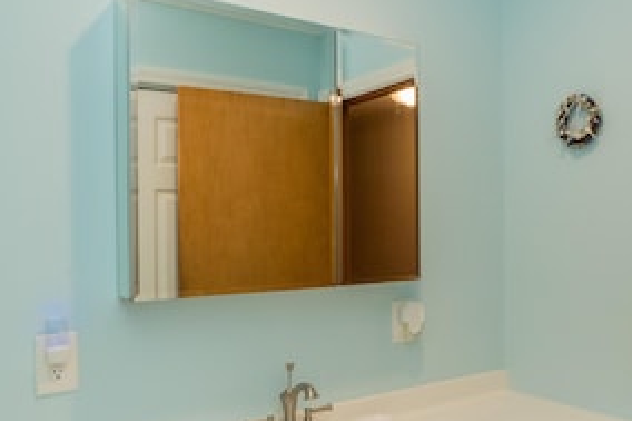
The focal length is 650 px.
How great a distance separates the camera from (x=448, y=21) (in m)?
1.95

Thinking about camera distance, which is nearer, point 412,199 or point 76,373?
point 76,373

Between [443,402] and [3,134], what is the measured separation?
4.36 feet

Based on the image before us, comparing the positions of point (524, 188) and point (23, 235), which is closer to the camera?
point (23, 235)

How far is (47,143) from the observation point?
1437mm

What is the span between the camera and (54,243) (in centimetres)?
144

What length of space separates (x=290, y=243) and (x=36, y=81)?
637 millimetres

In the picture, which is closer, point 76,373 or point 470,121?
point 76,373

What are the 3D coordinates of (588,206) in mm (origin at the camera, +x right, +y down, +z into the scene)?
(784, -13, 1756)

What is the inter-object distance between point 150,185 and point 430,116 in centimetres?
85

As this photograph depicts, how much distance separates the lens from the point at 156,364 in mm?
1536

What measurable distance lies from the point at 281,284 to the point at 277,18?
0.64 m

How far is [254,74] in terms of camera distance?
1.59m

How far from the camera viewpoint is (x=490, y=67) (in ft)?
6.66

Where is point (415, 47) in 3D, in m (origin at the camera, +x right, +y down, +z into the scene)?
(0.29, -0.46, 1.82)

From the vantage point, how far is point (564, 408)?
5.92 feet

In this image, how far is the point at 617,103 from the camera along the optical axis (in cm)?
168

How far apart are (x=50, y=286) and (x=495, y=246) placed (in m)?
1.26

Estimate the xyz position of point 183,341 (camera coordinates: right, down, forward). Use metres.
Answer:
(-0.29, 0.30, 1.57)

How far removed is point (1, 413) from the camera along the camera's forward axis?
4.57 feet

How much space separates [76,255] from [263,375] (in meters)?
0.52
